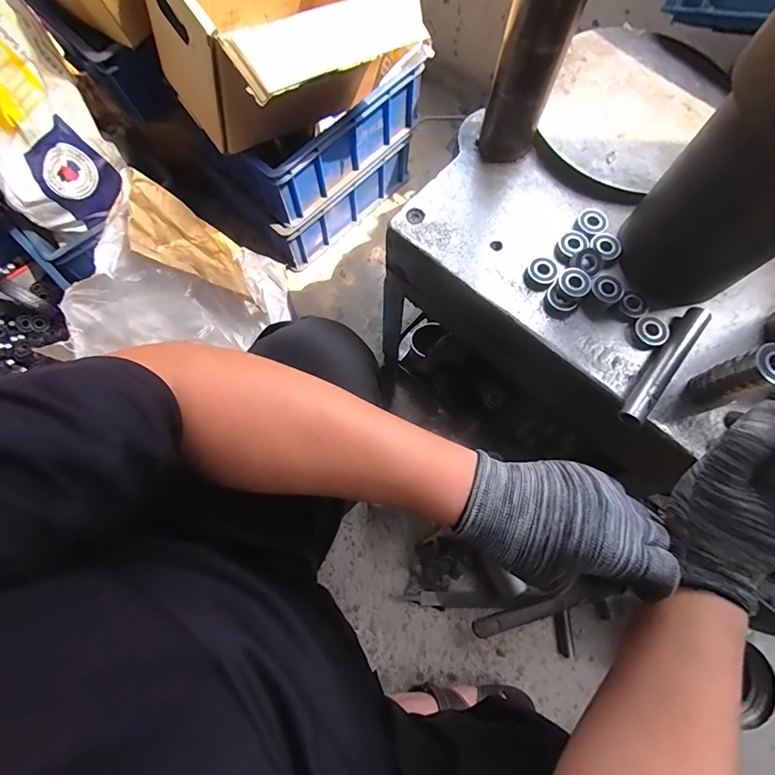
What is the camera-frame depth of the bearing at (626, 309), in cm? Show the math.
Edges: (617, 319), (641, 296)
True size parallel to the image plane ≈ 3.6 cm
Apparent size = √((641 - 617)² + (319 - 296)²) = 33 px
Focal length ≈ 420 px
Depth = focal length · true size / apparent size = 420 · 3.6 / 33 = 45.8 cm
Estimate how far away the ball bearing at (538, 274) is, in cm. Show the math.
Edges: (524, 274), (557, 274)
True size parallel to the image plane ≈ 3.7 cm
Apparent size = 557 - 524 = 33 px
Depth = focal length · true size / apparent size = 420 · 3.7 / 33 = 47.1 cm
